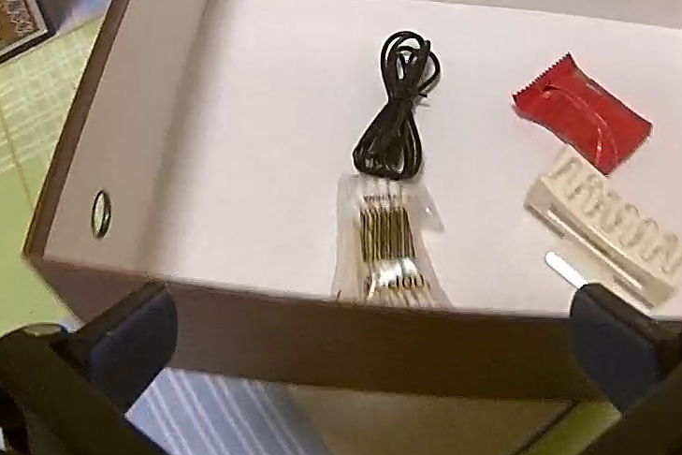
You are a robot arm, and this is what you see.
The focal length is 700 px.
Q: To get the white hair clip at (614, 238) out of the picture by the shortest sideways route, do I slide it right or left?
A: right
Q: Which way must the camera pan, right or left, for the white hair clip at (614, 238) to arrive at the middle of the frame?
A: right
